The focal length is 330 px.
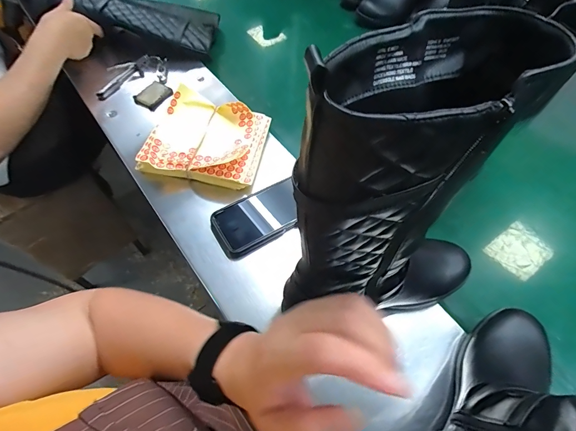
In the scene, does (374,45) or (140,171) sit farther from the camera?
(140,171)

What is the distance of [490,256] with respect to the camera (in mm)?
527

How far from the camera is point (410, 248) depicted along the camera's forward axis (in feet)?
1.00

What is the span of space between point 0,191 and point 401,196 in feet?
3.02

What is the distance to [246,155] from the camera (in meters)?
0.54

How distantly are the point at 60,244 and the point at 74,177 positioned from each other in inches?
9.07

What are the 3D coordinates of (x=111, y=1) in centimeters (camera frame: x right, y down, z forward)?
(-36.3, -44.0, 68.9)

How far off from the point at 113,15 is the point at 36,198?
1.519 feet

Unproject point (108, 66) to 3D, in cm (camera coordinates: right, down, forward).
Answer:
(-35.9, -29.7, 66.8)

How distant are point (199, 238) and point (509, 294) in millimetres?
467

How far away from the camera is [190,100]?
0.58 m

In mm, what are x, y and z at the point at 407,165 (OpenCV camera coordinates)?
(64, -27, 179)

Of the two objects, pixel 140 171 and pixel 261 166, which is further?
pixel 261 166

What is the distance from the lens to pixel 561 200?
0.59 meters

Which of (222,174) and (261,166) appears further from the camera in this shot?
(261,166)

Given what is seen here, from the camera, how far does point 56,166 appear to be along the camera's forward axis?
0.75 m

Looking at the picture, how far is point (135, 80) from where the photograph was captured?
677 millimetres

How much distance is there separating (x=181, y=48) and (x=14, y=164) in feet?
1.36

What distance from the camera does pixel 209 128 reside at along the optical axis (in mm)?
562

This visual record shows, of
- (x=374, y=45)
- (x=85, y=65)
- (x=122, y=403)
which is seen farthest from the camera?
(x=85, y=65)

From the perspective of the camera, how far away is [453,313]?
19.04 inches

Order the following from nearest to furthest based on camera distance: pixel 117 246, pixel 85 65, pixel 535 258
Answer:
1. pixel 535 258
2. pixel 85 65
3. pixel 117 246
